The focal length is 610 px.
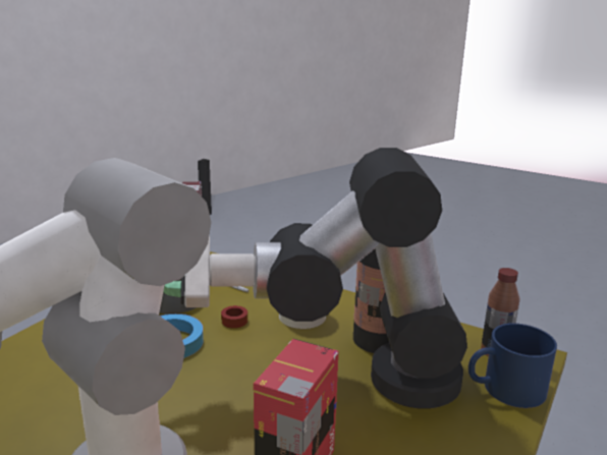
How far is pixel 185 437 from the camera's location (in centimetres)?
82.4

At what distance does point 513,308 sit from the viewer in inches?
38.34

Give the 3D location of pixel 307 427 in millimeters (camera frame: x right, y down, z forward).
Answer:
(4, 225, 687)

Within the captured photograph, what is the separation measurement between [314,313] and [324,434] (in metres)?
0.17

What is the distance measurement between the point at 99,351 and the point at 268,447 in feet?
0.77

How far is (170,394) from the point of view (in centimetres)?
90.7

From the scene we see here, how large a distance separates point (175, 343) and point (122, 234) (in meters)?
0.15

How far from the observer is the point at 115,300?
2.044 ft

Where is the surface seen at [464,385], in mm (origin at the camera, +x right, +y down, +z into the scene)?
(249, 244, 942)

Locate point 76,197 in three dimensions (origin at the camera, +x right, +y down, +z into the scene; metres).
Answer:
(-0.235, -0.031, 0.631)

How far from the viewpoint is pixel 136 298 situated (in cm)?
63.0

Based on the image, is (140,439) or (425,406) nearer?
(140,439)

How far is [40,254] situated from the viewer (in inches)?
24.44

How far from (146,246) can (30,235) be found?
13.8 centimetres

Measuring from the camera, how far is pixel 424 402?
0.88 m

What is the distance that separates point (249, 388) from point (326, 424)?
0.20 metres

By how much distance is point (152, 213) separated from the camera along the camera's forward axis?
59.1 centimetres

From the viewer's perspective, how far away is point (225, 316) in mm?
1083

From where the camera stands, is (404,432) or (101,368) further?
(404,432)

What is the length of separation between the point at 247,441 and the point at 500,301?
1.478 feet

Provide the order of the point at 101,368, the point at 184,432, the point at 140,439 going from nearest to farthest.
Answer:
the point at 101,368 < the point at 140,439 < the point at 184,432

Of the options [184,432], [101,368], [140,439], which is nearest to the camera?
[101,368]
